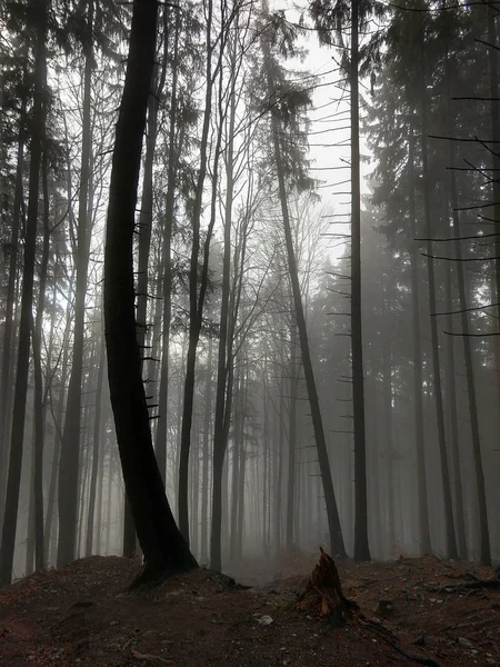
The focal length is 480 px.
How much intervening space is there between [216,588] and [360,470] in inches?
218

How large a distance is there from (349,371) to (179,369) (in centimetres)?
944

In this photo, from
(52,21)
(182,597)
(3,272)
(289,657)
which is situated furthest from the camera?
(3,272)

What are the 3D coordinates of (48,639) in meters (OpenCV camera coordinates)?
(-1.89, 2.87, 4.47)

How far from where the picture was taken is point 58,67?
10594 mm

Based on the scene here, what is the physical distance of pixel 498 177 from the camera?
33.3 feet

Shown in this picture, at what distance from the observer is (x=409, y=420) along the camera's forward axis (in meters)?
29.0

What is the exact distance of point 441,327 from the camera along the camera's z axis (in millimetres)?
20391

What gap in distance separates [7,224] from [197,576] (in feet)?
32.8

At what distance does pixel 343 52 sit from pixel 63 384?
13737 mm

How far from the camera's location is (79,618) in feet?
15.4

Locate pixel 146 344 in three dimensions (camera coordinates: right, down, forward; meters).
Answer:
(-3.72, 0.38, 17.05)

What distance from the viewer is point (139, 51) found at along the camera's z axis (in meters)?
5.89

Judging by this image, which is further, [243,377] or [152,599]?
[243,377]

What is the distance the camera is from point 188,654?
376cm

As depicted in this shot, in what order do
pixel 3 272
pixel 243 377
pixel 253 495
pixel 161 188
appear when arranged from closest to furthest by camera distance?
pixel 161 188 → pixel 3 272 → pixel 243 377 → pixel 253 495

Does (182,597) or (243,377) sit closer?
(182,597)

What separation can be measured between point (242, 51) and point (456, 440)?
40.4 ft

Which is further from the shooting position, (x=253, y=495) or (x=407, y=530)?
(x=253, y=495)

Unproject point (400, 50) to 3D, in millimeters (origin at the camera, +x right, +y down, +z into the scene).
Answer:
(3453, -6485, 10914)

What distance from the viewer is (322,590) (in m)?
4.48

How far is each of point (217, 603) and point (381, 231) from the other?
1517cm

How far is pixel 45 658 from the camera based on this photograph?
405cm
